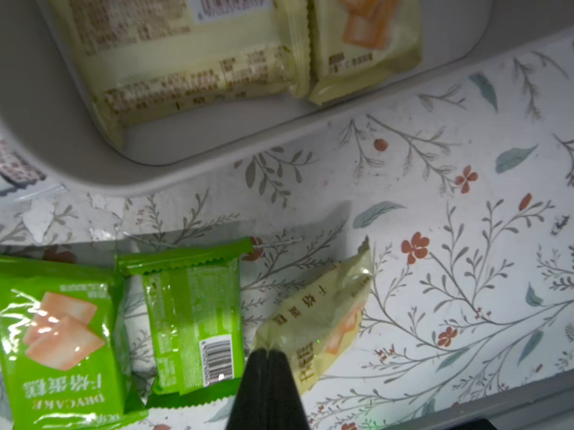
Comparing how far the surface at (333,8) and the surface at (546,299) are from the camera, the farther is the surface at (546,299).
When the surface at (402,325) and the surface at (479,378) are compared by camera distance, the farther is the surface at (479,378).
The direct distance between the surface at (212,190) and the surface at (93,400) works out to 9.8 cm.
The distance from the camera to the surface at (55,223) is 10.2 cm.
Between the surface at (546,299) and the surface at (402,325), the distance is 13.2 cm.
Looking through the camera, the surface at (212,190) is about 11.8 cm away.
